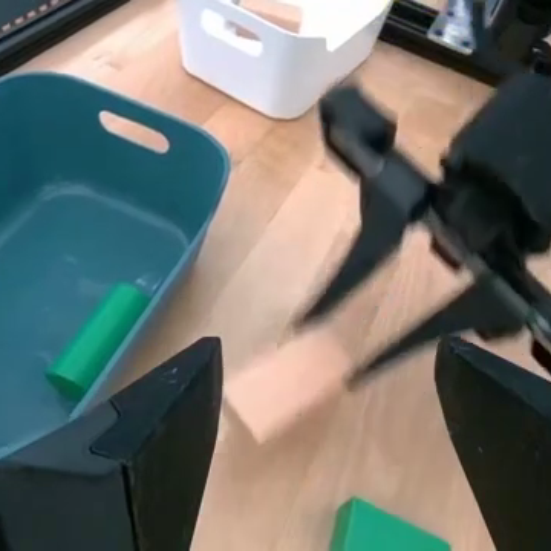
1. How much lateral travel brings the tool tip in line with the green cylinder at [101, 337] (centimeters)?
10.1 cm to the left
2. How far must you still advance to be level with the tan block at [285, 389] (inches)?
approximately 3.3 in
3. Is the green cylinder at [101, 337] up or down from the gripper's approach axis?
down
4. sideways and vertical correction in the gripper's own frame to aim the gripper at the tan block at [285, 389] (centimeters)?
0.9 cm to the left and 5.9 cm down
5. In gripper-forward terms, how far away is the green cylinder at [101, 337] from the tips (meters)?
approximately 0.127 m
